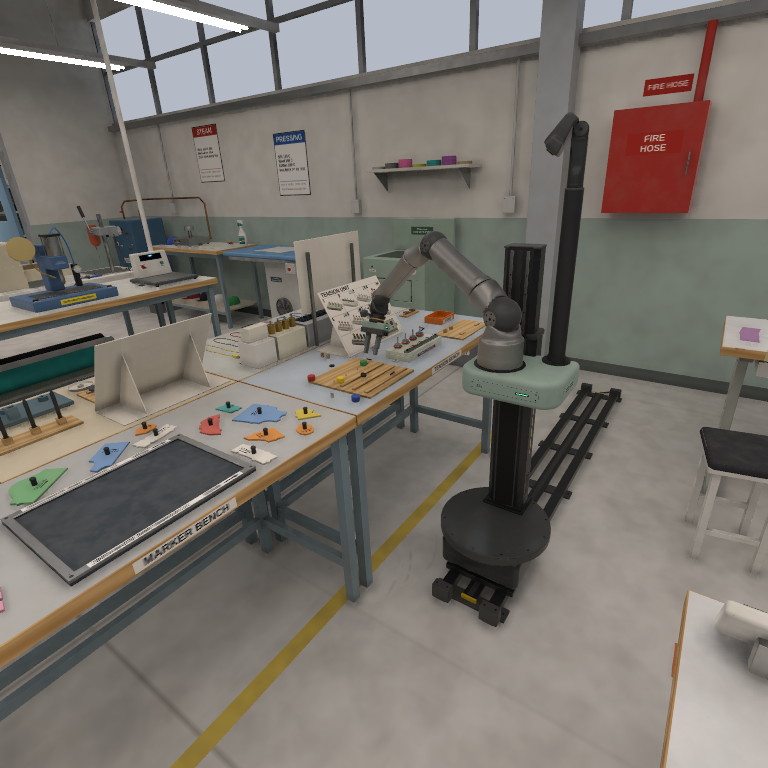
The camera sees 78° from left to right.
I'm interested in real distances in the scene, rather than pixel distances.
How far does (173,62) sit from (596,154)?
15.718 feet

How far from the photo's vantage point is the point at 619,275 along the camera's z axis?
3.399 metres

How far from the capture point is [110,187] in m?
6.343

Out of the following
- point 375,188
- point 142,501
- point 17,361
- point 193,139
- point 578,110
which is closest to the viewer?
point 142,501

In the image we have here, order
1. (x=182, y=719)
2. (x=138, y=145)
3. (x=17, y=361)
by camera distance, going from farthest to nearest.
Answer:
(x=138, y=145), (x=17, y=361), (x=182, y=719)

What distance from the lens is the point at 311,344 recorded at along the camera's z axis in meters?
2.162

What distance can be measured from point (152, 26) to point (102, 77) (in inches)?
48.71

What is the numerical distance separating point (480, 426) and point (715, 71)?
2.471 metres

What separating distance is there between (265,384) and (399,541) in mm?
916

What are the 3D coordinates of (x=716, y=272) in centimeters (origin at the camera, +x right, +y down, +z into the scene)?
(215.8, -72.4, 306.8)

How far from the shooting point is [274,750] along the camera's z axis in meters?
1.339

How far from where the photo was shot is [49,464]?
4.332 ft

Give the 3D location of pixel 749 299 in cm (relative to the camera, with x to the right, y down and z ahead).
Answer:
(233.4, -54.0, 301.9)

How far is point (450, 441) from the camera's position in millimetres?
2857

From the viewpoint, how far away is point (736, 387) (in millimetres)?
2224

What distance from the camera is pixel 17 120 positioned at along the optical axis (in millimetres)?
5409

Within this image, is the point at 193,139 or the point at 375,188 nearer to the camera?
the point at 375,188

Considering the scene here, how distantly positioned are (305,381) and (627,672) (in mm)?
1445

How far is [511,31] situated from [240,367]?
314.3cm

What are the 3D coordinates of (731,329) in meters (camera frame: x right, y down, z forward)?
(1.636, -0.257, 2.226)

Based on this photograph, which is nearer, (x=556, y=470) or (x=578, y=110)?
(x=556, y=470)

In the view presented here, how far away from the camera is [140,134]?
19.514 feet

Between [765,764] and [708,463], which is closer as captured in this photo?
[765,764]
